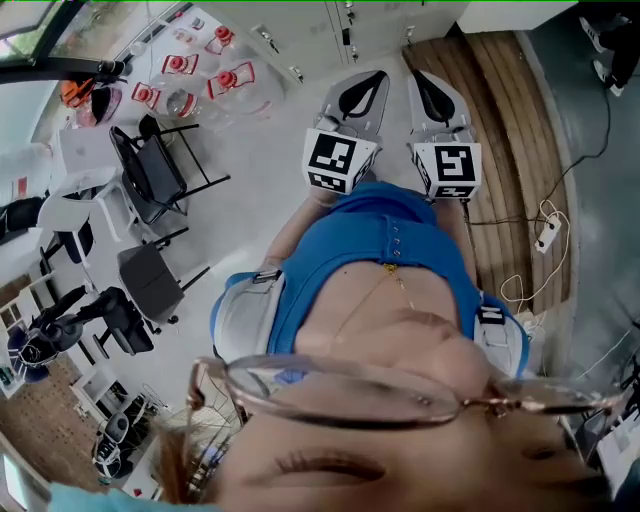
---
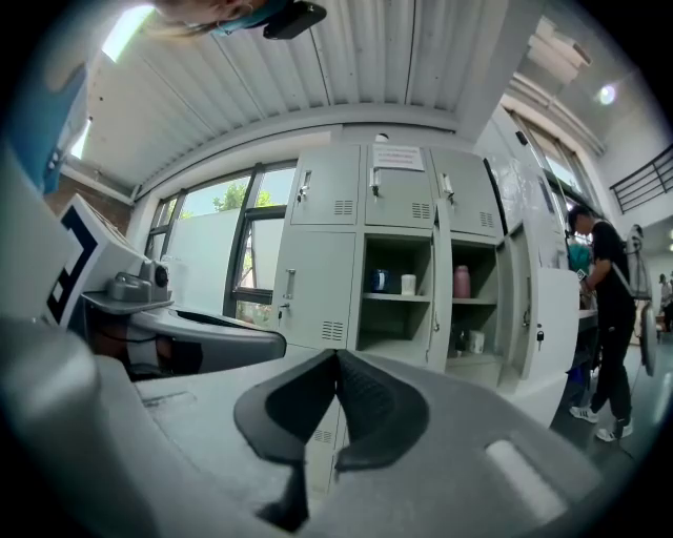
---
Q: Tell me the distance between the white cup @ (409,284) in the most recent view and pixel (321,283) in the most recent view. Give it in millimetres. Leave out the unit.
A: 325
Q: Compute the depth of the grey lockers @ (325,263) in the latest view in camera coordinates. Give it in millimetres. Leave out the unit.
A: 559
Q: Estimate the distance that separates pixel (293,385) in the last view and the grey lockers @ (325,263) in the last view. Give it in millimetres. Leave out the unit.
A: 502
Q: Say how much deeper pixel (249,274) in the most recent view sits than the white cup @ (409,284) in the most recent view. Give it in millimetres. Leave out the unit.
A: 888
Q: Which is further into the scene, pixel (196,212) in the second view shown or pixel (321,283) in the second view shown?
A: pixel (196,212) in the second view shown
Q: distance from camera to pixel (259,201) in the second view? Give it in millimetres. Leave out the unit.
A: 1594
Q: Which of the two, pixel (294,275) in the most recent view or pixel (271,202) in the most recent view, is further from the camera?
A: pixel (271,202) in the most recent view
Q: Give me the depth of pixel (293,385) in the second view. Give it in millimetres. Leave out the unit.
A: 63
